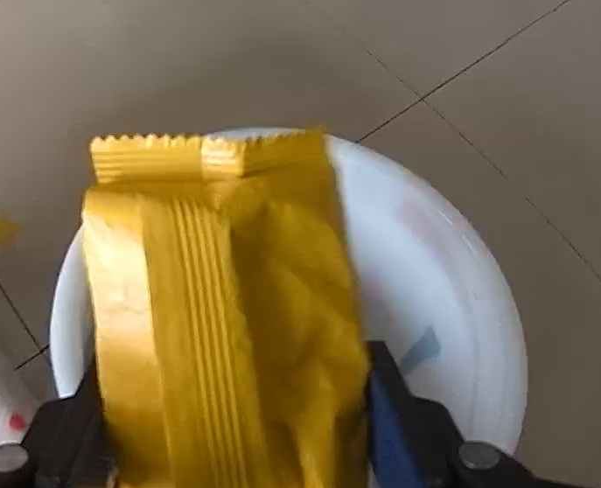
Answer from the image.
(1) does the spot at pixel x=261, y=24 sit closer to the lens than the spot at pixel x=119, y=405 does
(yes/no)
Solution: no
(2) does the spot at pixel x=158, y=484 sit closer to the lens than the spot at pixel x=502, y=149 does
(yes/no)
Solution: yes
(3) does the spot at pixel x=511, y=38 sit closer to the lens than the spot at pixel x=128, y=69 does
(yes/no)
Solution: no
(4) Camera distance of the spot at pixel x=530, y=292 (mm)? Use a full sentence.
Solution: The picture puts the spot at pixel x=530, y=292 at a depth of 629 mm.
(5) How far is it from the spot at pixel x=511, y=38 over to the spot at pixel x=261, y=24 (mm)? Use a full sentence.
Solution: Taking depth into account, the spot at pixel x=511, y=38 and the spot at pixel x=261, y=24 are 496 mm apart.
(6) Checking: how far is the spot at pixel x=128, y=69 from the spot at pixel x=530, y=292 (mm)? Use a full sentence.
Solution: The segment joining the spot at pixel x=128, y=69 and the spot at pixel x=530, y=292 has a length of 579 mm.
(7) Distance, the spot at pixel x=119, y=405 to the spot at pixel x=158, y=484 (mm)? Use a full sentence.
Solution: The spot at pixel x=119, y=405 and the spot at pixel x=158, y=484 are 16 mm apart.
